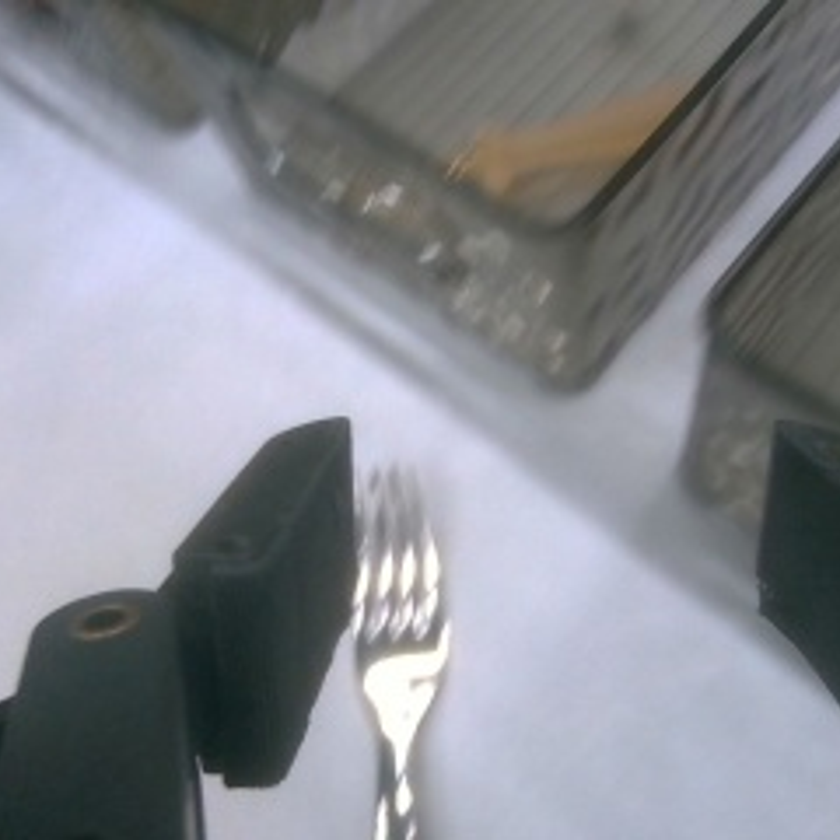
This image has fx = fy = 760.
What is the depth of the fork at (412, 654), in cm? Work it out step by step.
Actual span ≈ 2.3 cm
Opposite edges: (358, 654), (446, 654)
Apparent span = 446 - 358 = 88 px
Depth = focal length · actual span / apparent span = 760 · 2.3 / 88 = 19.9 cm
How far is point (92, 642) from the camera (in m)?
0.063
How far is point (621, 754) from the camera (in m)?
0.181
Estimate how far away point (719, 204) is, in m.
0.218
